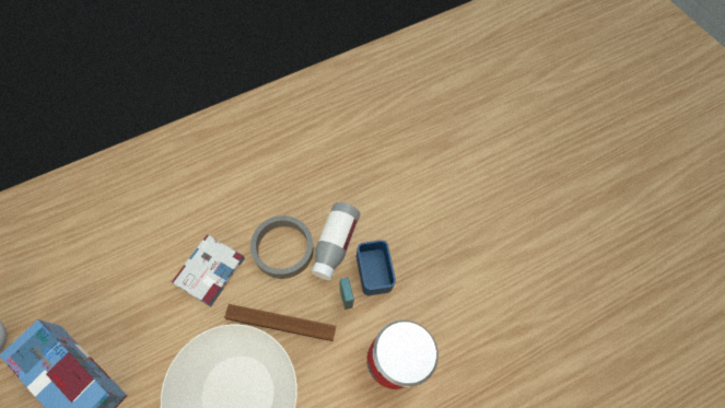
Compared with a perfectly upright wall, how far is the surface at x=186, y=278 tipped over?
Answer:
Roughly 90°
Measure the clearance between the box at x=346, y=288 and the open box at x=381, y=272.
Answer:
Roughly 0.8 inches
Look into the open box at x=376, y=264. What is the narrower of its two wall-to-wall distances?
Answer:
Roughly 1.6 inches
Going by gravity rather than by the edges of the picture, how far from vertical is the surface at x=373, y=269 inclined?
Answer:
Roughly 90°
